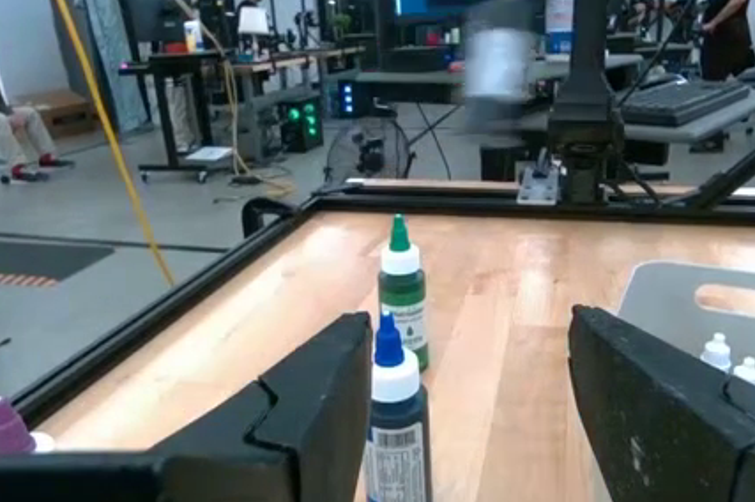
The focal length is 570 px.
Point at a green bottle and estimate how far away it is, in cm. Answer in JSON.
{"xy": [400, 289], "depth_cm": 40.9}
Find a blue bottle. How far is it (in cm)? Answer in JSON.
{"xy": [398, 428], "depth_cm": 27.5}
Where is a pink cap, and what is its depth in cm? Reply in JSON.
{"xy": [6, 426], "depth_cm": 22.3}
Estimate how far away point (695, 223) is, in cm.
71.0
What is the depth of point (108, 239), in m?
3.296
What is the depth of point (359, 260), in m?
0.654
